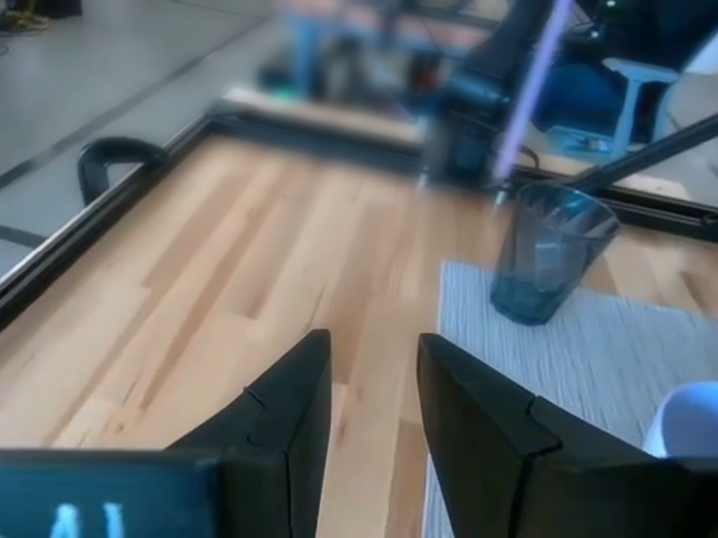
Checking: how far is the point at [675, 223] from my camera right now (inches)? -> 26.0 inches.
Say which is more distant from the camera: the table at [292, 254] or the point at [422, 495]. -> The table at [292, 254].
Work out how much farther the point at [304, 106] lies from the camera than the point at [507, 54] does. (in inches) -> 9.0 inches.
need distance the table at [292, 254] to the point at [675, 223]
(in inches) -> 20.4 inches.
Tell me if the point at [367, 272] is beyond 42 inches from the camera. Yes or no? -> No.
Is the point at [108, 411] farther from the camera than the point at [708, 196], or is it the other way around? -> The point at [708, 196].
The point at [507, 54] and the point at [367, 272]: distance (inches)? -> 12.8 inches.
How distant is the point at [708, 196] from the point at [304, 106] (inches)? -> 115.7 inches.
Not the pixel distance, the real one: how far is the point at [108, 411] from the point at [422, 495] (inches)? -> 8.9 inches.
